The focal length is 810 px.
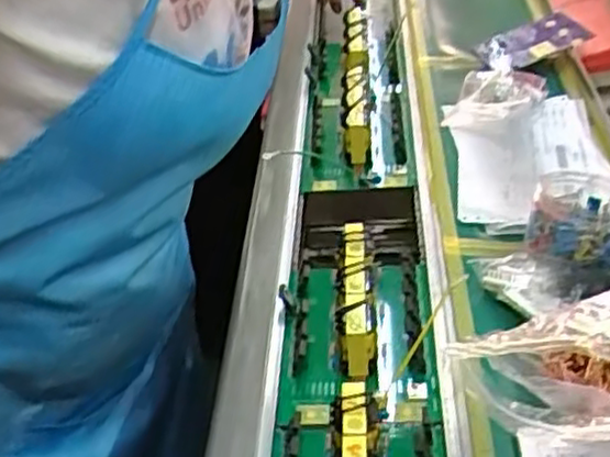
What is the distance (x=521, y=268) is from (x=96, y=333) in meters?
0.35

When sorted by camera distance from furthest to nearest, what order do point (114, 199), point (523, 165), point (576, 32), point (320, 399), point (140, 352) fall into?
point (576, 32) → point (523, 165) → point (140, 352) → point (320, 399) → point (114, 199)

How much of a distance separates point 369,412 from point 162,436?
36.7 cm

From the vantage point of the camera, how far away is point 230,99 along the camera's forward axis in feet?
1.77

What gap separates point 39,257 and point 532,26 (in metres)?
0.74

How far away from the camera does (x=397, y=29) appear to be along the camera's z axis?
1.03 meters

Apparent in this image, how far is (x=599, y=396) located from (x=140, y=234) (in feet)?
1.10

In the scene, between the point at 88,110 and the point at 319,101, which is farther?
the point at 319,101

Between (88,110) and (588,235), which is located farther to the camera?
(588,235)

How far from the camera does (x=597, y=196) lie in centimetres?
71.3

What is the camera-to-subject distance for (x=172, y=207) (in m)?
0.61

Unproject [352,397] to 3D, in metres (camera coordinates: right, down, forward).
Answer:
(0.032, 0.116, 0.555)

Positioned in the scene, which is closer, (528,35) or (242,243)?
(242,243)

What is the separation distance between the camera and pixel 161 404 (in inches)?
32.52

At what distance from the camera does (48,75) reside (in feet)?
1.49

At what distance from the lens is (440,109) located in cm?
94.1

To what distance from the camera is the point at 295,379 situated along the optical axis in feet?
2.11

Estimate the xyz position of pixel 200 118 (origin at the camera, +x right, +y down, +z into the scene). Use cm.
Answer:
(-6.9, -7.3, 53.7)

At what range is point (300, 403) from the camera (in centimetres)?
62.4

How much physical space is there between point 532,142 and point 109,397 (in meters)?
0.51

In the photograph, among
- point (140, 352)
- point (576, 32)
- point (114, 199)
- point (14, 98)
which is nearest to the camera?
point (14, 98)

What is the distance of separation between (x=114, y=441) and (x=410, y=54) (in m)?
0.60

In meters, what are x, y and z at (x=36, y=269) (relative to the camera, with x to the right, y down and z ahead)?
(-0.180, 0.028, 0.540)
